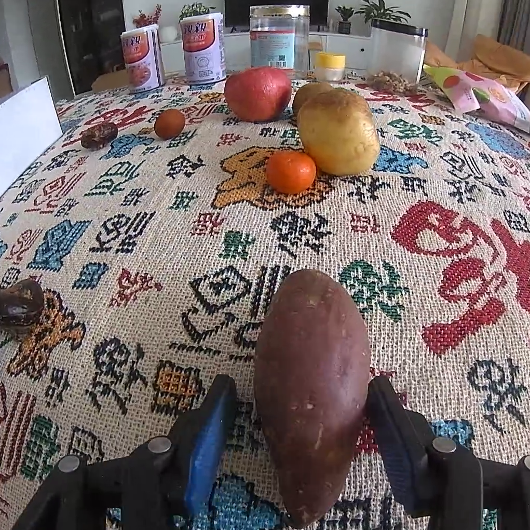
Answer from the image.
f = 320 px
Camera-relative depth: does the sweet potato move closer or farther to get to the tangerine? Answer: farther
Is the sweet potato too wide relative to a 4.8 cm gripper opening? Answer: nope
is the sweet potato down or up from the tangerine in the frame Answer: down
